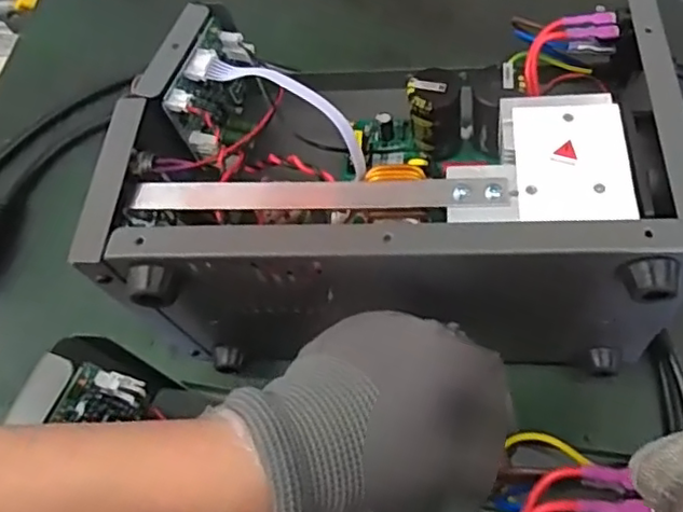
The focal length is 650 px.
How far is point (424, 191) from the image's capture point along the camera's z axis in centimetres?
29.6

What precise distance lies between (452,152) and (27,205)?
12.33 inches

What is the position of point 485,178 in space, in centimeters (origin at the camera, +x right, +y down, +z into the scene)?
(6.8, -3.7, 29.4)

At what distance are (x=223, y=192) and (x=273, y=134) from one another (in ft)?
0.355

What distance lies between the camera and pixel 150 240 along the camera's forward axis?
0.297 meters

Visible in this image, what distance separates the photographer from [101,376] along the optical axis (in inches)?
11.65

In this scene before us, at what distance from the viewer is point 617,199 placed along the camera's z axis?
27.7cm

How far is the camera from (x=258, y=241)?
0.290 m

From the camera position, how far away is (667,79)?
286 mm

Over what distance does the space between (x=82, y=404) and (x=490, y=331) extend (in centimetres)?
18.2

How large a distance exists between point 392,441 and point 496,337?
0.265 feet

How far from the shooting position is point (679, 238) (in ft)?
0.836

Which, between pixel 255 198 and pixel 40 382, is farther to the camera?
pixel 255 198

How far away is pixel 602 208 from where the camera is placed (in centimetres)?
27.7

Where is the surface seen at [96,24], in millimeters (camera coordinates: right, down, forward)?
(-211, -206, 569)

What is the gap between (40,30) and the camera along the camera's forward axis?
583mm

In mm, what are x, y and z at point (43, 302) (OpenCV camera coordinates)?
(-200, 27, 473)

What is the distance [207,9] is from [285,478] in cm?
24.7

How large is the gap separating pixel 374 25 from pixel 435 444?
384mm
